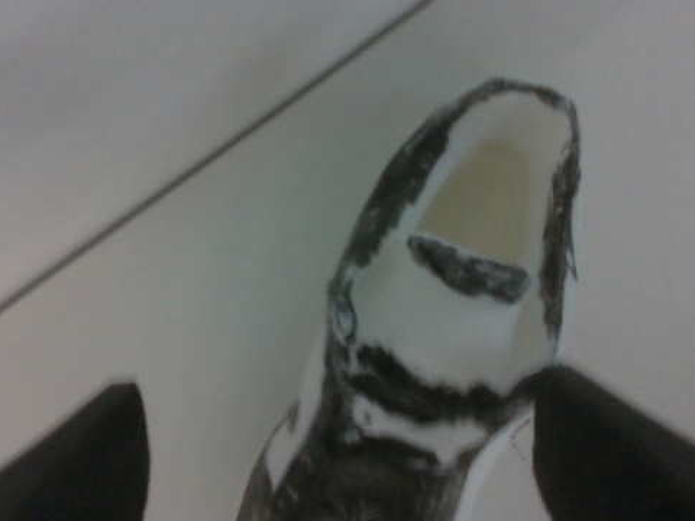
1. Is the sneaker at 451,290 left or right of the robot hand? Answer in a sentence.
Measured against the claw, the sneaker at 451,290 lies right.
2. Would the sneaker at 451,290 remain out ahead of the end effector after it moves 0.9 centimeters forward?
yes
